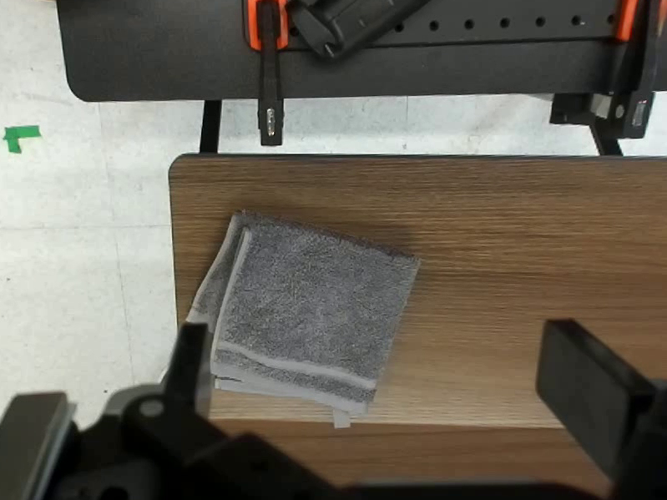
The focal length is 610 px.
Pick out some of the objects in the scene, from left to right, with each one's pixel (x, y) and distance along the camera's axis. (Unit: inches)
green tape: [12, 136], 49.9 in
gray towel: [295, 310], 21.9 in

